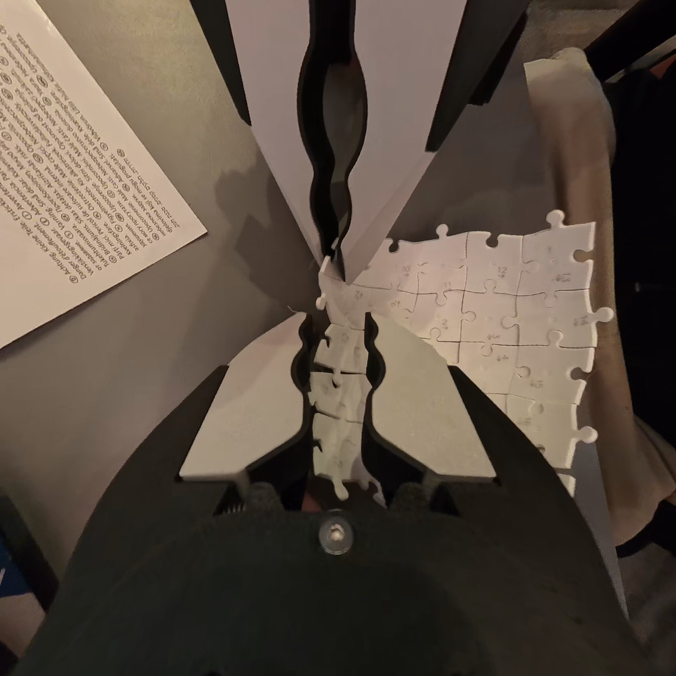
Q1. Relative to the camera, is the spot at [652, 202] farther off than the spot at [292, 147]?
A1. yep

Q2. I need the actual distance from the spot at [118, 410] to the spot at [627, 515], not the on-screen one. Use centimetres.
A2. ~39.9 centimeters

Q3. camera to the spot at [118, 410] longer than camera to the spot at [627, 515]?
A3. nope

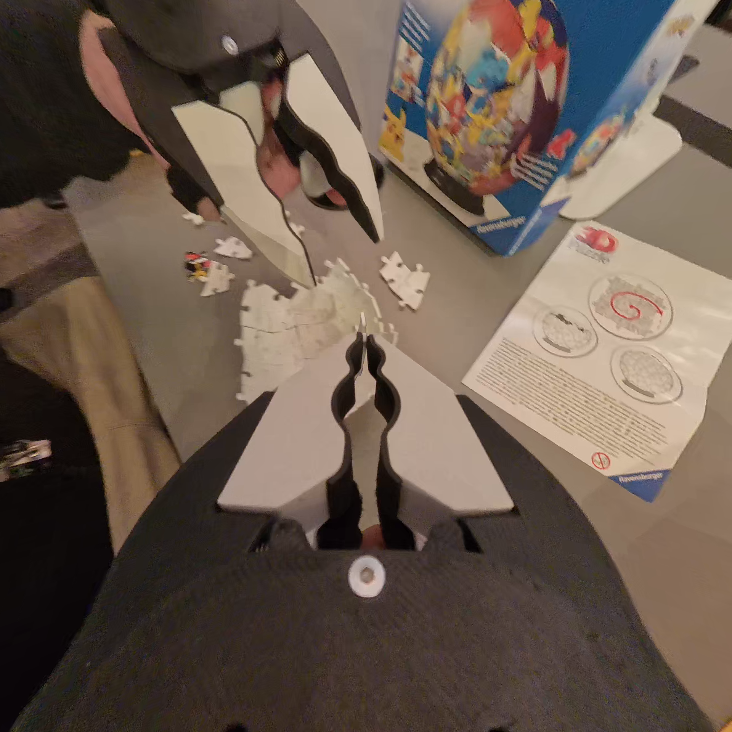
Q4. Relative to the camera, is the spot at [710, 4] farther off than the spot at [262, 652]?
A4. yep

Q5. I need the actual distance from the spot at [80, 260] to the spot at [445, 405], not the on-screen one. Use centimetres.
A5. ~181.0 centimeters

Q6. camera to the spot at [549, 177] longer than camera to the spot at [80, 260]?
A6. nope

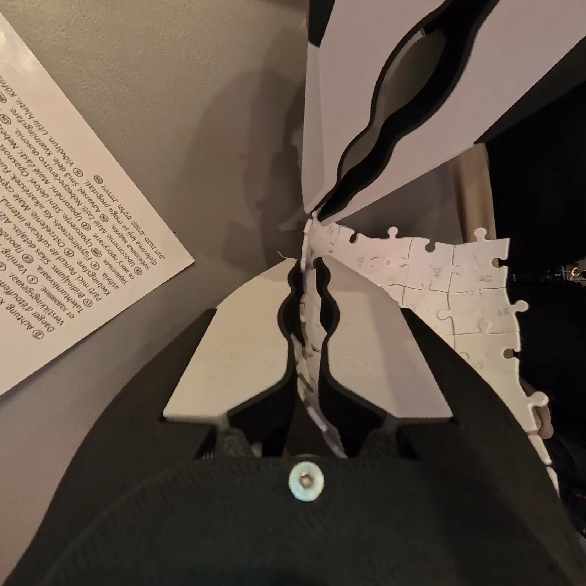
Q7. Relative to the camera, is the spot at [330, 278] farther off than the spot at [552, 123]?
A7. nope

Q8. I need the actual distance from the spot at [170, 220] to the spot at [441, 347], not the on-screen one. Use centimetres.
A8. ~10.8 centimeters

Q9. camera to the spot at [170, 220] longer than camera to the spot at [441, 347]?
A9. yep

